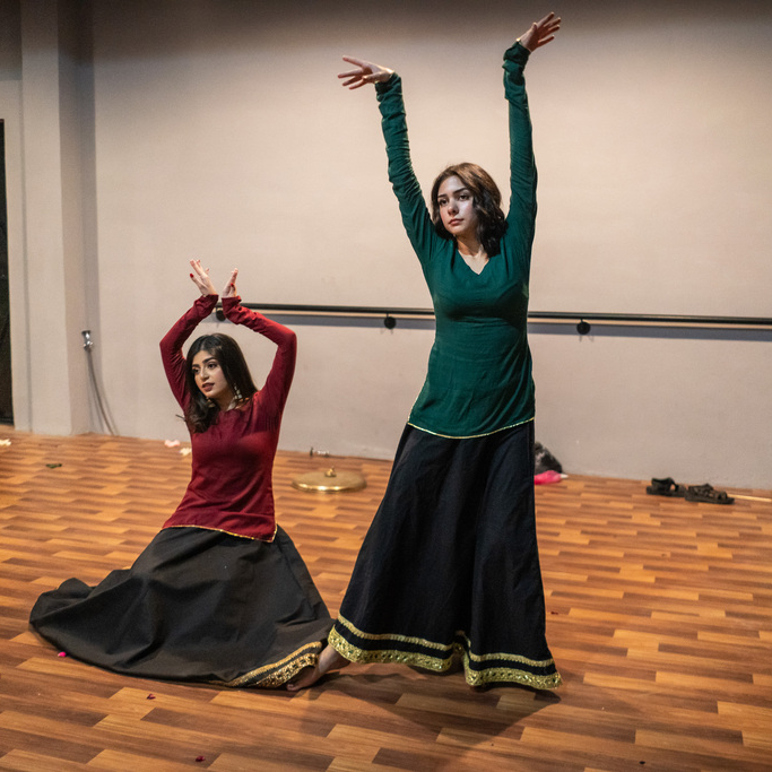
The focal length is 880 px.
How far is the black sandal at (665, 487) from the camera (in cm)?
508.6
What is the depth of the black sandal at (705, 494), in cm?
492.6
